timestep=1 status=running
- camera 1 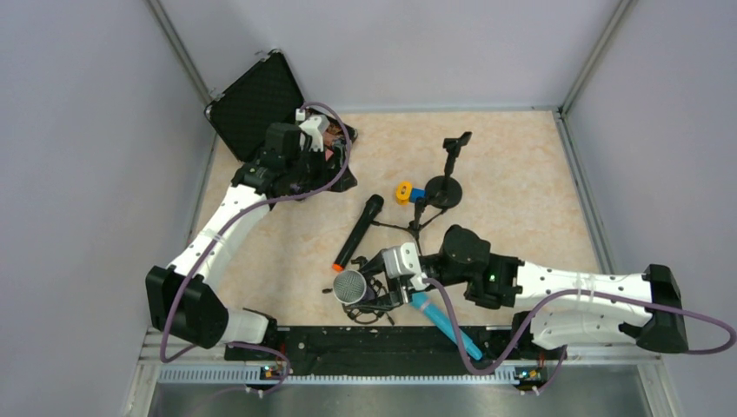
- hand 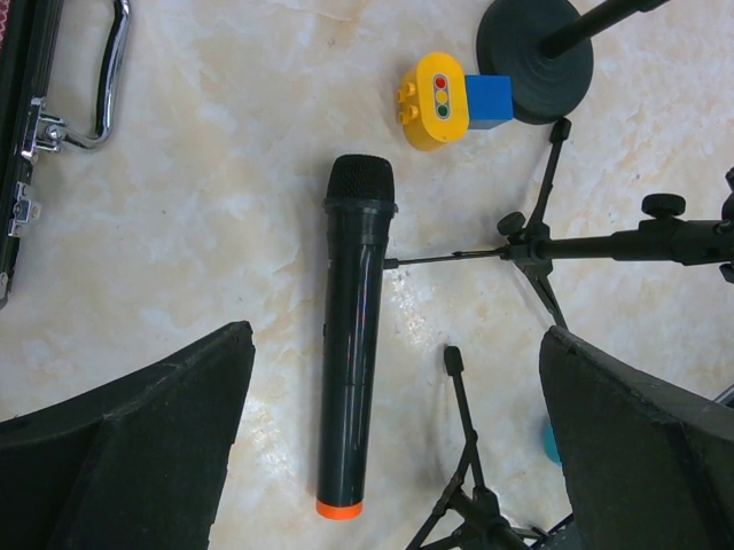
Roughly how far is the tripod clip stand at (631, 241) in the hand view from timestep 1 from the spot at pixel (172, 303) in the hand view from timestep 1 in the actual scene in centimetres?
28.2 centimeters
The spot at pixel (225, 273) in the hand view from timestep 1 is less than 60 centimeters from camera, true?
Yep
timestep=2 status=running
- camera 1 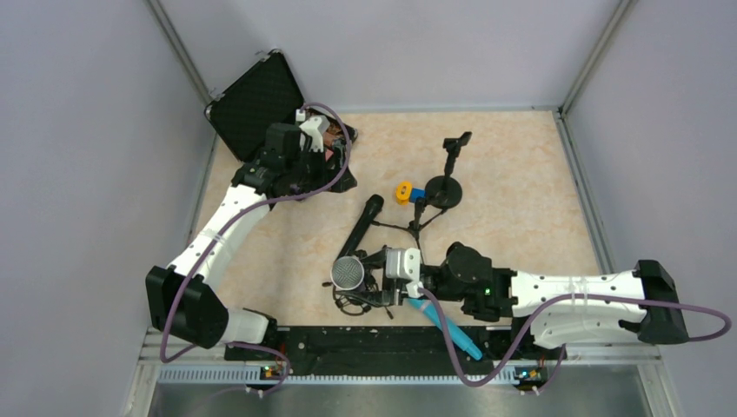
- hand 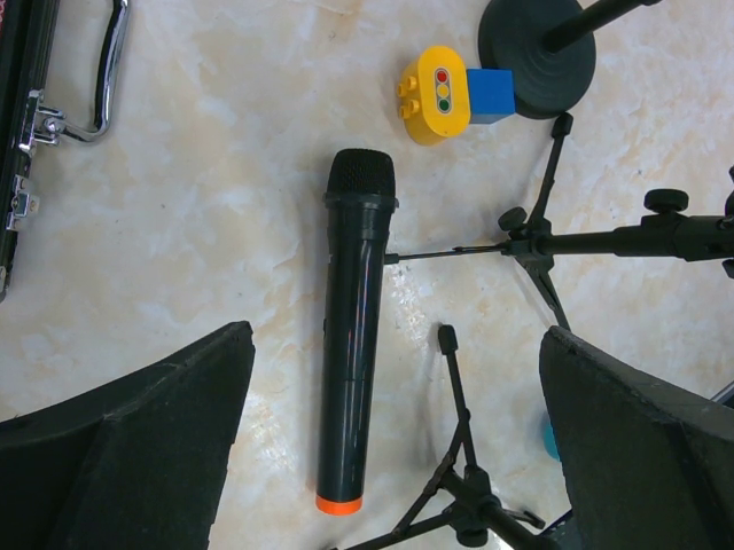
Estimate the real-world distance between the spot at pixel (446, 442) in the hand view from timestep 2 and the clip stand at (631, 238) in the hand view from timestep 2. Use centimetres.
21.1 centimeters
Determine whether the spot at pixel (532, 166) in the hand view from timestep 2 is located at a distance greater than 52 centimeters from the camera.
Nope
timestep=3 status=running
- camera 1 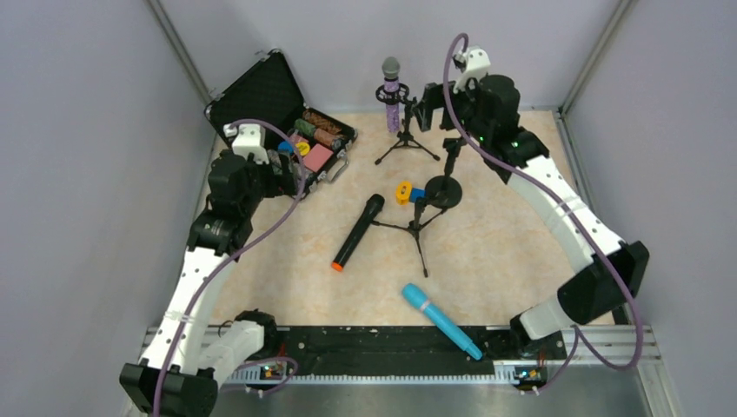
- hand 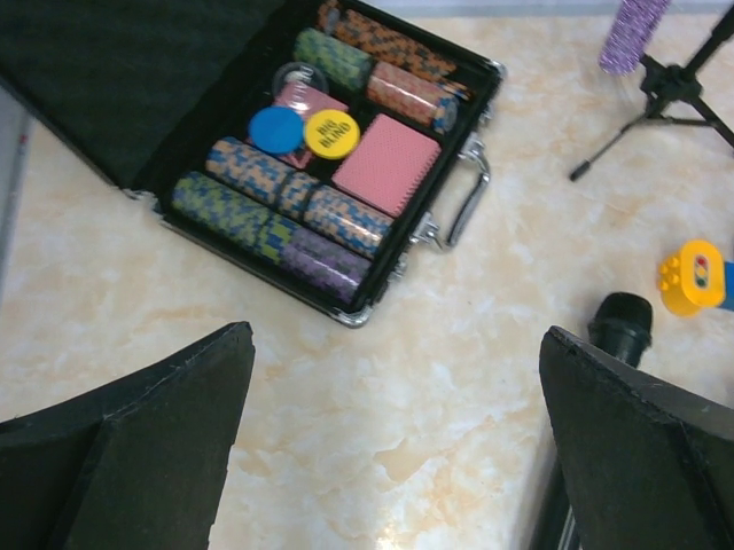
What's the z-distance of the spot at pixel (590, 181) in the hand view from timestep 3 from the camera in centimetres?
47.8 centimeters
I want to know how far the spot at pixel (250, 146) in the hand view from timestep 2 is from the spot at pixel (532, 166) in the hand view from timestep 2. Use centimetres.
22.9 centimeters
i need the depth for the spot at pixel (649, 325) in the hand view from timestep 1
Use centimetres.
46.0 centimeters
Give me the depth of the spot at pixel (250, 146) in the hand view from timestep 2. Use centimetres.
33.2 centimeters
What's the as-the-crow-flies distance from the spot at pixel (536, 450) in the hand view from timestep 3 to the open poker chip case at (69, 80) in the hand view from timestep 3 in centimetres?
43.8 centimeters
